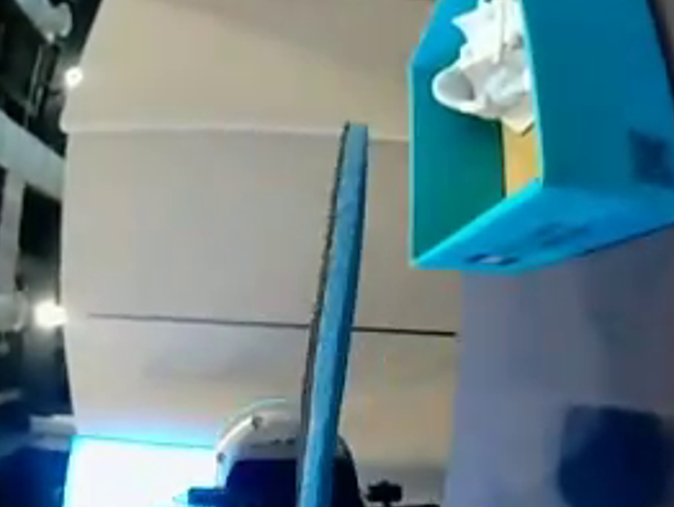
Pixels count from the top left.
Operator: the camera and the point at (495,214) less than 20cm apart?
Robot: No.
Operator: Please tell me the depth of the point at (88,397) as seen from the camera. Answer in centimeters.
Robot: 187.5cm.
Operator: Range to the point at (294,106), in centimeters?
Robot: 183.5cm.
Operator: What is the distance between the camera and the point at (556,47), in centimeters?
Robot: 36.4cm.
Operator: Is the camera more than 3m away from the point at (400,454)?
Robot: No.
